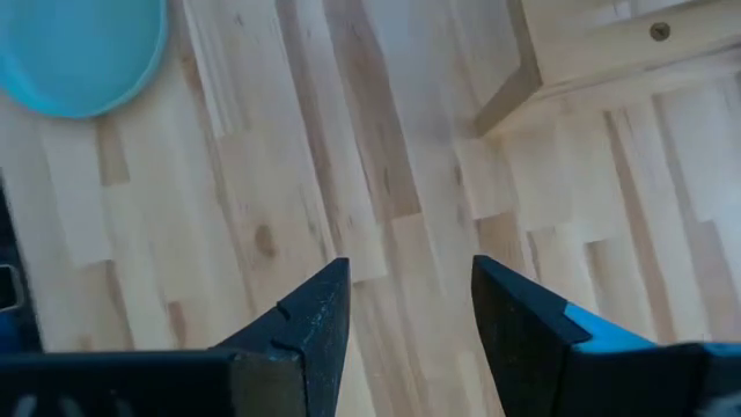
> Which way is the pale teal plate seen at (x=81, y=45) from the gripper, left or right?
left
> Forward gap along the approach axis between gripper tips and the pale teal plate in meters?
0.306
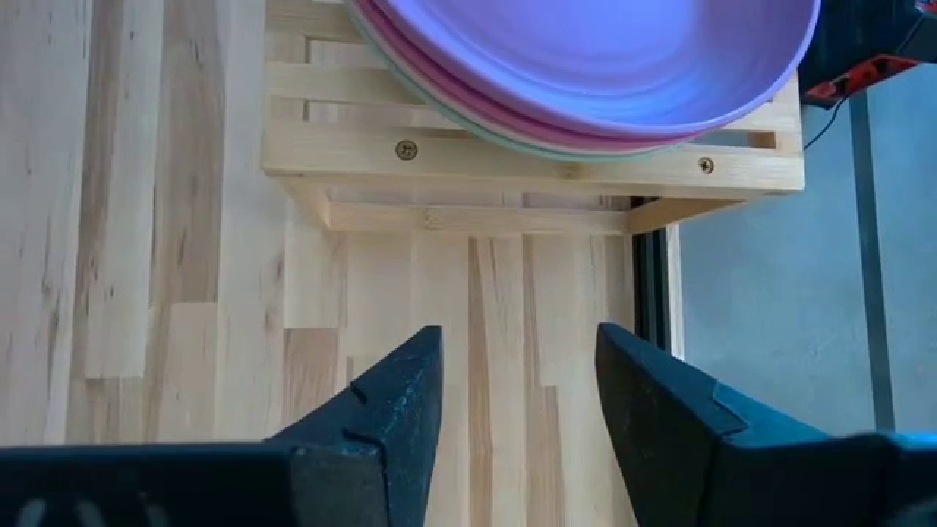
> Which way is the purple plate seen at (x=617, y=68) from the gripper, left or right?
right
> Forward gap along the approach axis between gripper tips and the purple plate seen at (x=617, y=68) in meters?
0.087
